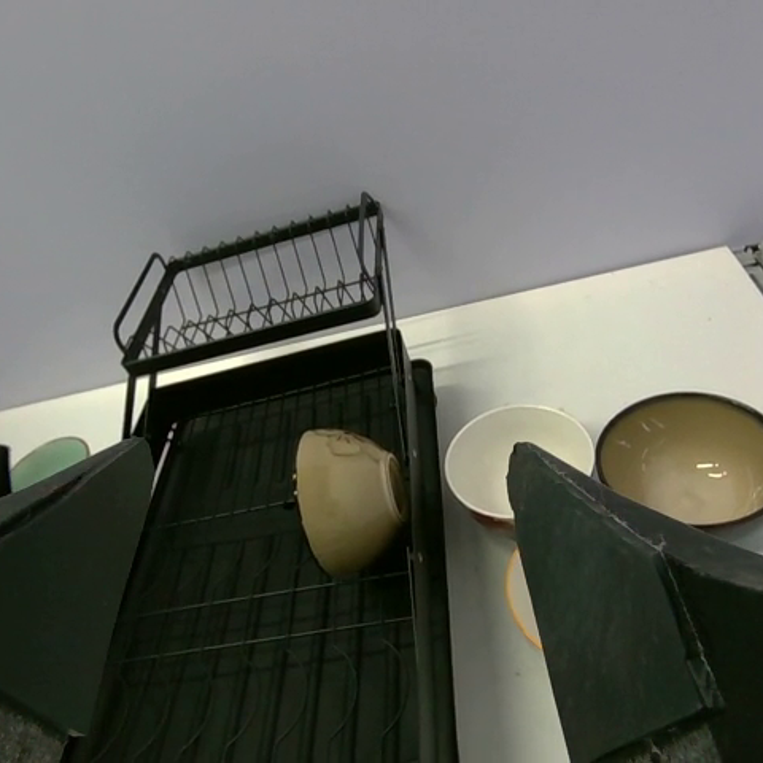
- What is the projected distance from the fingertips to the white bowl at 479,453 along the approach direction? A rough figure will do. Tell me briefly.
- Approx. 0.21 metres.
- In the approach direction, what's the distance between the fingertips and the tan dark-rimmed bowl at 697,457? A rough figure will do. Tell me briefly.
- Roughly 0.18 metres ahead of the tips.
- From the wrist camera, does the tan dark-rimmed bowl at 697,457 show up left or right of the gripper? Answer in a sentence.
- I'd say right.
